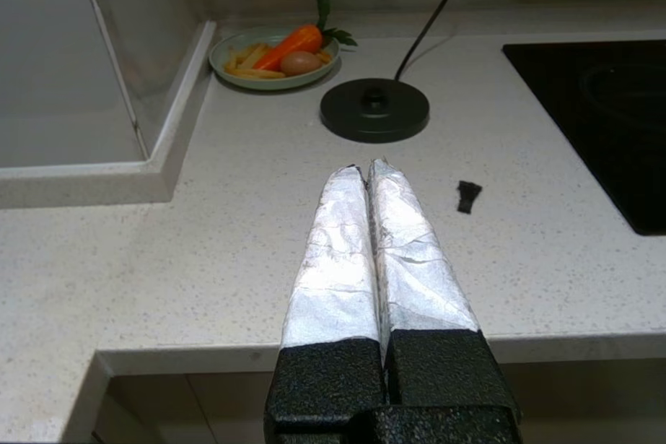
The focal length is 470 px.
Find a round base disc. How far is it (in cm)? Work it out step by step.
Location: (374, 107)
Endpoints: (320, 110), (428, 110)
Size in pixels = 428 - 320 = 108 px
Real size ≈ 14.0 cm
Depth = focal length * real size / size in pixels = 470 * 14.0 / 108 = 60.9 cm
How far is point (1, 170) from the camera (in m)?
0.49
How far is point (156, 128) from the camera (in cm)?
51.2
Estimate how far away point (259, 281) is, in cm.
42.3
